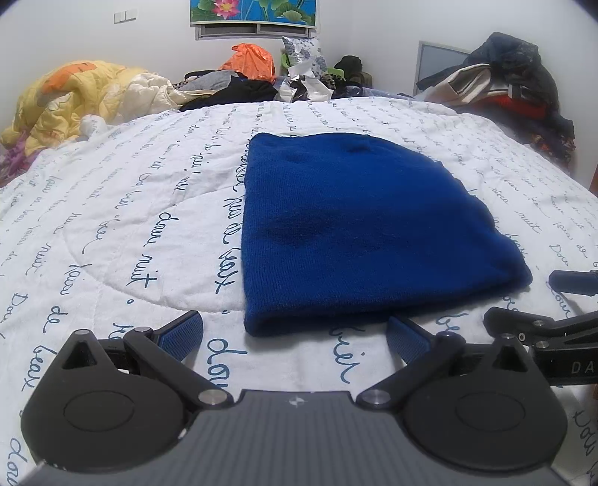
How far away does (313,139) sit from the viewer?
0.320m

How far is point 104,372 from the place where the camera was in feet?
0.192

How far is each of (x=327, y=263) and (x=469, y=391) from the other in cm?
11.6

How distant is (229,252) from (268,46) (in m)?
2.630

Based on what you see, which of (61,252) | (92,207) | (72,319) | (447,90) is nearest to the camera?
(72,319)

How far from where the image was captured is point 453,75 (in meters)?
1.258

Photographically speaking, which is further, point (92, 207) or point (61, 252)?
point (92, 207)

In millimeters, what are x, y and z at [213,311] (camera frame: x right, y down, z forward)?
(-48, 35, 156)

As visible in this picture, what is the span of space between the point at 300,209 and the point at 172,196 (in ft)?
0.493

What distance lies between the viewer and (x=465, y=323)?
14.7 cm

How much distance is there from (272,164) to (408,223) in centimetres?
13.3

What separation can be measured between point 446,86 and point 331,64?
1574 millimetres

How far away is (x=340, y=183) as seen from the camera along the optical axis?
22.5 centimetres

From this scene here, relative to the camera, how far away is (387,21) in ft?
6.439

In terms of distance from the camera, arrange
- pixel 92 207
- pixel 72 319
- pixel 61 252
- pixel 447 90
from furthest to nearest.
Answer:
pixel 447 90 → pixel 92 207 → pixel 61 252 → pixel 72 319

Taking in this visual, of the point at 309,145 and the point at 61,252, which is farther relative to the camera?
the point at 309,145

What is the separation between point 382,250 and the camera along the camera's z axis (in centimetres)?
17.1

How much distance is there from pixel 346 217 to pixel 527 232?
229 mm

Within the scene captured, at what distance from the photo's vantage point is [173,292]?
0.545ft

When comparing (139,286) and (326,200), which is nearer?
(139,286)

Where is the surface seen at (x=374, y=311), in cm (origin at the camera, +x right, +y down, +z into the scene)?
(4.3, 3.2, 14.4)

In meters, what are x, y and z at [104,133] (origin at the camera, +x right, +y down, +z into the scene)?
(-0.417, -0.258, 0.464)

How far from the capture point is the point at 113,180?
0.306 m
